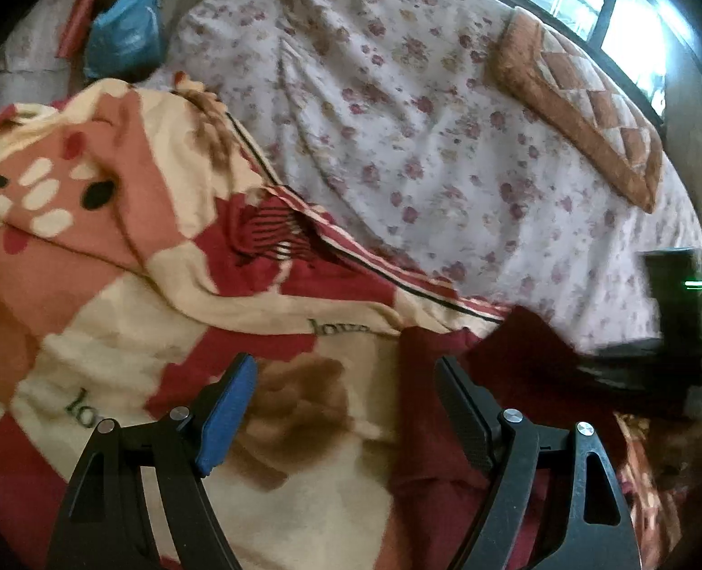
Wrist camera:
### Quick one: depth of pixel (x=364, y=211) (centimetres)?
Its depth is about 33.2 cm.

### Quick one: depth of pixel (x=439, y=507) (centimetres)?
Its depth is about 13.0 cm.

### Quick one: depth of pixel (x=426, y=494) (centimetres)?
Its depth is about 13.8 cm.

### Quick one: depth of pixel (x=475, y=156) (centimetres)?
Its depth is about 32.4 cm.

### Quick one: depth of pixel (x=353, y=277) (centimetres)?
Its depth is about 30.7 cm.

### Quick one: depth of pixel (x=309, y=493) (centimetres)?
Its depth is about 12.9 cm.

